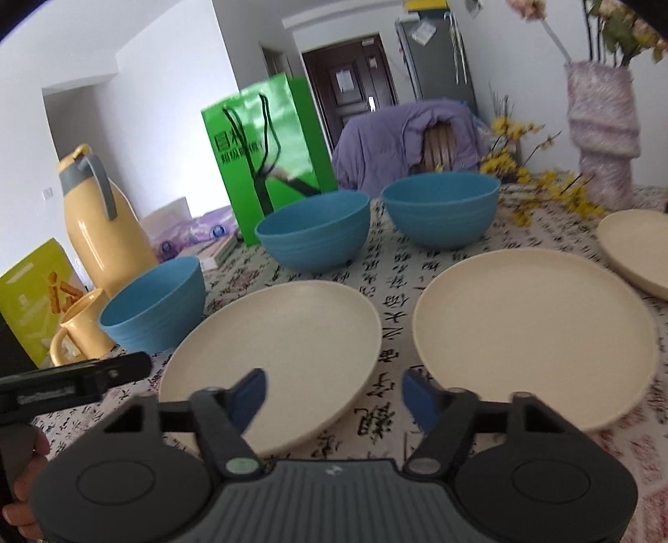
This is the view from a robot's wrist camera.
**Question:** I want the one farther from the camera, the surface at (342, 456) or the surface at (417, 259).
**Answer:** Between the surface at (342, 456) and the surface at (417, 259), the one lying at greater depth is the surface at (417, 259).

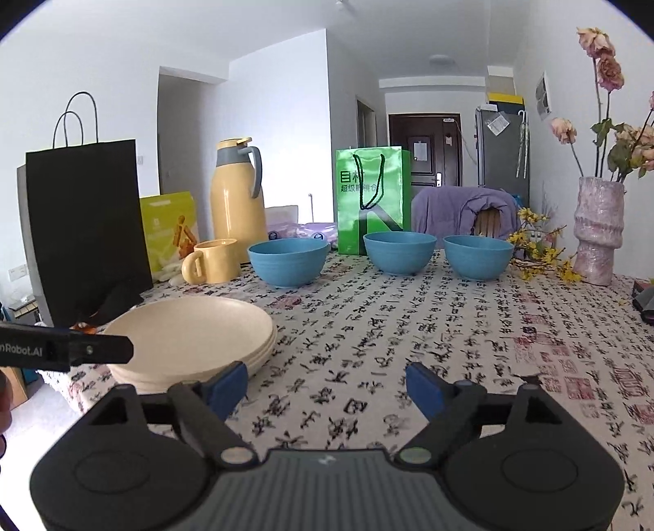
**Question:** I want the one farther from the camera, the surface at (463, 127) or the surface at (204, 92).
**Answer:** Between the surface at (463, 127) and the surface at (204, 92), the one lying at greater depth is the surface at (463, 127).

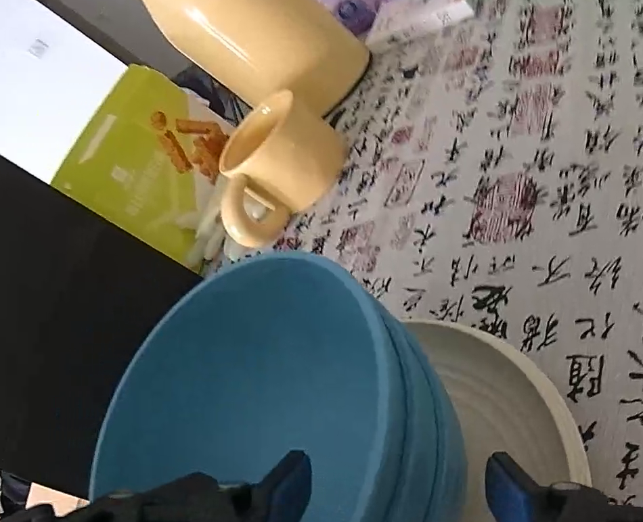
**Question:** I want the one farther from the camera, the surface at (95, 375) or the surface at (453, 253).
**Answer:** Between the surface at (95, 375) and the surface at (453, 253), the one lying at greater depth is the surface at (95, 375).

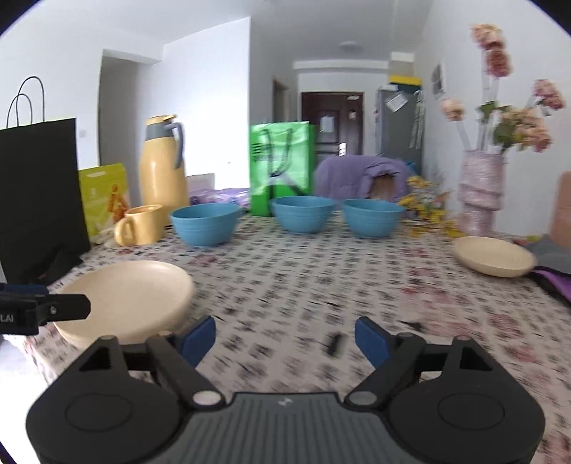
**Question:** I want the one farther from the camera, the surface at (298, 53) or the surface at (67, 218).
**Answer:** Between the surface at (298, 53) and the surface at (67, 218), the one lying at greater depth is the surface at (298, 53).

